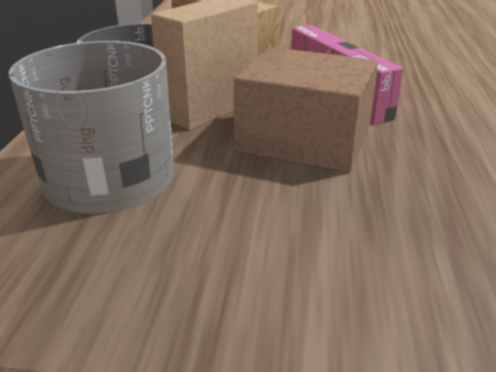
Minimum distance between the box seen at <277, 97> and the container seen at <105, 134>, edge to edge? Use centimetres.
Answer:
3.9
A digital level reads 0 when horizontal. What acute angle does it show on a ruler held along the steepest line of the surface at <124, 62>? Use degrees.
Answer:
89
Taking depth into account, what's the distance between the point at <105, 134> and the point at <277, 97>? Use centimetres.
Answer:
9.9
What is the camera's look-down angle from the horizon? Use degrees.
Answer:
33
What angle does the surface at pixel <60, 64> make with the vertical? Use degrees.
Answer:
1
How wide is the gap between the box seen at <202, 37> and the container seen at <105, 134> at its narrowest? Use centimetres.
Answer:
3.2
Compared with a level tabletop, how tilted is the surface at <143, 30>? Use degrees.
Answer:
90
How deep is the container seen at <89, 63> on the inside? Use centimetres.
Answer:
6.3
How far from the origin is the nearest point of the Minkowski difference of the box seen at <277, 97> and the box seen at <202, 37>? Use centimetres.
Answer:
2.0
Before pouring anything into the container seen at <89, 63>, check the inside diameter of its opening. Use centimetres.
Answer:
7.1
